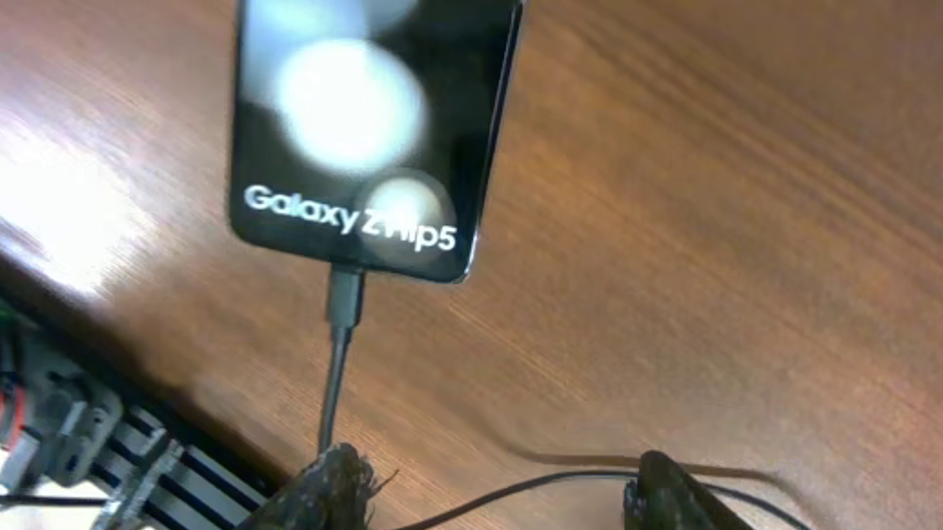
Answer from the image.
Forward gap along the gripper's axis between gripper tips and the phone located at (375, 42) (inches)? Answer: 3.3
For alignment with the phone, what lateral step should the arm take (inches)? Answer: left by 1.3
need the TCP aimed at the phone, camera frame up or down? Answer: up
